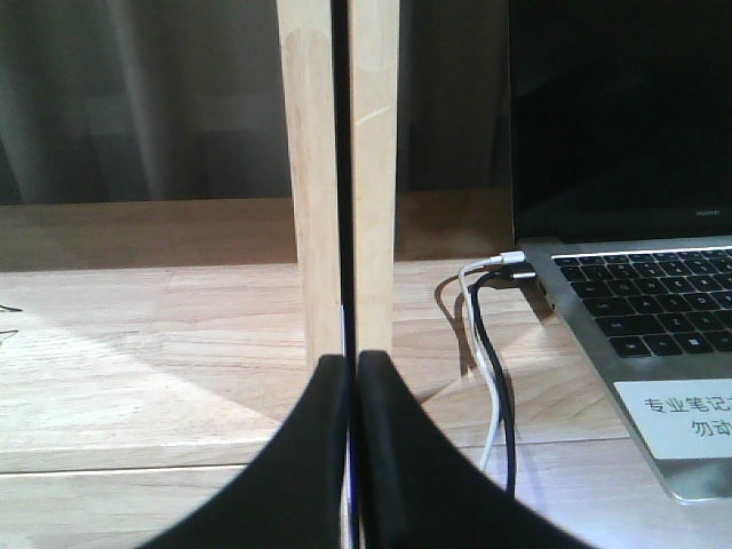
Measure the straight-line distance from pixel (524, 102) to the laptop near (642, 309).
around 17.4 centimetres
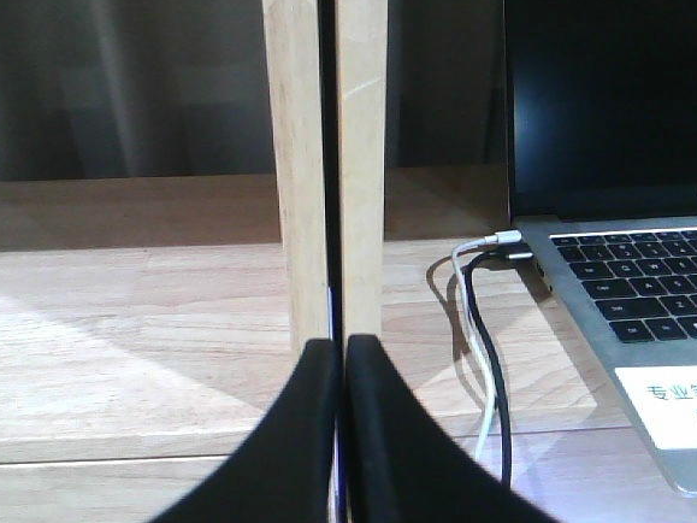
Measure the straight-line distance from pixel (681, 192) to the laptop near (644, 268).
around 10.2 centimetres
